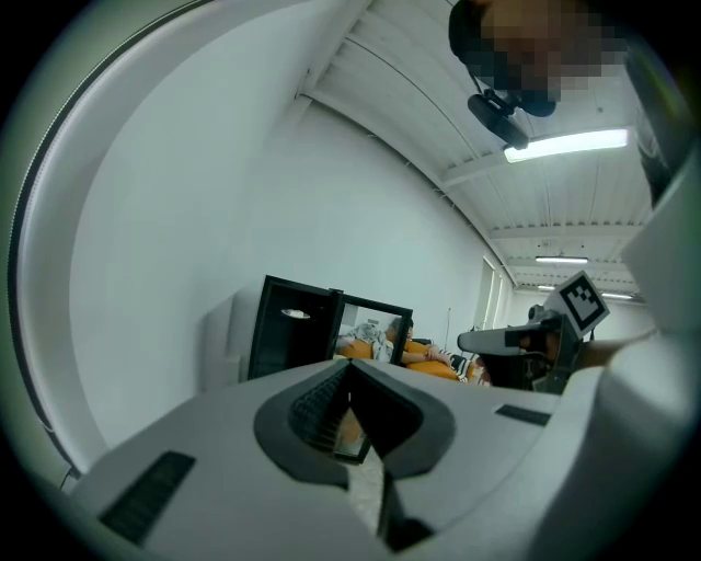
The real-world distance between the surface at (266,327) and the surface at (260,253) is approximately 0.57 m.
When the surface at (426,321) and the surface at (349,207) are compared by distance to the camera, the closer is the surface at (349,207).
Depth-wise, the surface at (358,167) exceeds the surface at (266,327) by 0.65 m.
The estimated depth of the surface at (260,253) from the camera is 1.09 m.
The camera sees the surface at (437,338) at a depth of 2.02 m.
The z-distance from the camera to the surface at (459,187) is 1.85 m.
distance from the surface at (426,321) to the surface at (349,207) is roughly 1.57 m
